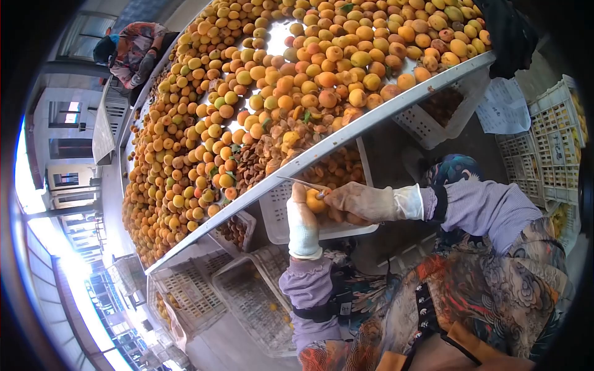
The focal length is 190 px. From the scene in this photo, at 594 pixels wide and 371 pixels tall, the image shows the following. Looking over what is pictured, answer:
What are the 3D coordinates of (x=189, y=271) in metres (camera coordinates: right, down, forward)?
(-0.610, 0.427, 0.794)

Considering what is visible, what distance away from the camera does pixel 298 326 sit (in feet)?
0.941

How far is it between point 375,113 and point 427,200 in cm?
17.3

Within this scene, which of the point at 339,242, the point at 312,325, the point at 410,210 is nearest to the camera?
the point at 410,210

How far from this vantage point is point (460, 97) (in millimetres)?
524

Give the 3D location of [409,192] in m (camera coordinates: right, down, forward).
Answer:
(0.157, 0.003, 0.257)

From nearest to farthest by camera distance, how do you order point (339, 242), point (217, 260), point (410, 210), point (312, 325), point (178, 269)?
point (410, 210), point (312, 325), point (339, 242), point (178, 269), point (217, 260)

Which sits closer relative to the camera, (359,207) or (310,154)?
(359,207)

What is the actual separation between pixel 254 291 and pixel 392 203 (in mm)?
927

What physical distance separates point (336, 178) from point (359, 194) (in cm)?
41.6

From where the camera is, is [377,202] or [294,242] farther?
[294,242]

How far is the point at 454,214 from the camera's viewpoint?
0.220 meters

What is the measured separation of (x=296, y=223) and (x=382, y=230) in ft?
1.849

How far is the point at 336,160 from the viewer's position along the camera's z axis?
73.3 centimetres

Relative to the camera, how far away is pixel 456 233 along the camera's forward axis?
29.2 centimetres

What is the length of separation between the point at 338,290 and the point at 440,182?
323mm

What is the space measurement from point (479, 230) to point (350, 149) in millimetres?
562

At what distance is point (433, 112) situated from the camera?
549mm

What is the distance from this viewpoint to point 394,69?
31.3 cm

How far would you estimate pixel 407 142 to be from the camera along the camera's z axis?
67.2cm

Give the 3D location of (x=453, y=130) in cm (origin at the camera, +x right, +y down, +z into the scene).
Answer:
(42.4, -17.0, 39.8)

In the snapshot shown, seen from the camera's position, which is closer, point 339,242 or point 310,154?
point 310,154

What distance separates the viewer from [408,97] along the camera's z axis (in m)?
0.278
